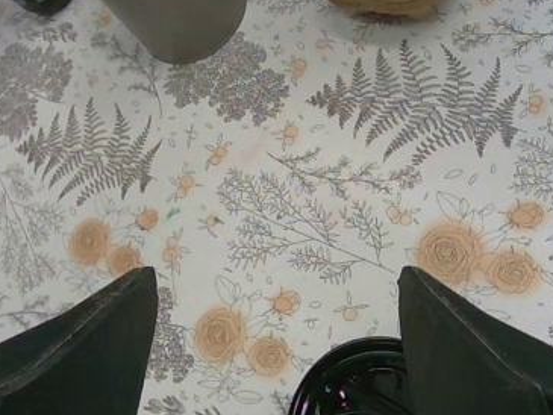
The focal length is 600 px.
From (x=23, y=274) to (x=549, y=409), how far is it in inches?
20.14

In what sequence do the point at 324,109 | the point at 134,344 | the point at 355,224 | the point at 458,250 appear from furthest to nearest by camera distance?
the point at 324,109 > the point at 355,224 > the point at 458,250 > the point at 134,344

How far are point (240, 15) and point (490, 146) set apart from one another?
243mm

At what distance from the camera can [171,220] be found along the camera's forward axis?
1.573ft

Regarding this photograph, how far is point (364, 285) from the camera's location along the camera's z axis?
41.0cm

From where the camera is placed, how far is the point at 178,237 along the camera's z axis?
1.548 feet

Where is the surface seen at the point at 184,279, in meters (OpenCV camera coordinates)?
(-0.071, 0.055, 0.458)

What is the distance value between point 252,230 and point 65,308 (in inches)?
6.71

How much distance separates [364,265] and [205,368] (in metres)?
0.136

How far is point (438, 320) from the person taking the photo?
0.111 metres

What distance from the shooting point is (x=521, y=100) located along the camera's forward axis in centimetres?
41.3

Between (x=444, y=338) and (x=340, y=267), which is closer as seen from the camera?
(x=444, y=338)

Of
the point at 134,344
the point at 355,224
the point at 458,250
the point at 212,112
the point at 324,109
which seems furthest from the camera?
the point at 212,112

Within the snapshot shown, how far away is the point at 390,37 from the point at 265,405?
291 millimetres

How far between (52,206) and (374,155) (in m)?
0.286

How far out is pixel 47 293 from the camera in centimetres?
49.8

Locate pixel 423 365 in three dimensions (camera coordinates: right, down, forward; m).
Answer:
(0.031, 0.033, 0.123)

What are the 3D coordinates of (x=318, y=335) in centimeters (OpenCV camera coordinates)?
(2.9, 8.8, 40.9)

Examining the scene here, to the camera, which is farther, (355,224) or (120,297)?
(355,224)

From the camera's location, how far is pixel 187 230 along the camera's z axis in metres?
0.471

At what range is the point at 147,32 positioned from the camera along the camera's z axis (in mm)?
492

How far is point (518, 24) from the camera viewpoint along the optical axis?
432mm
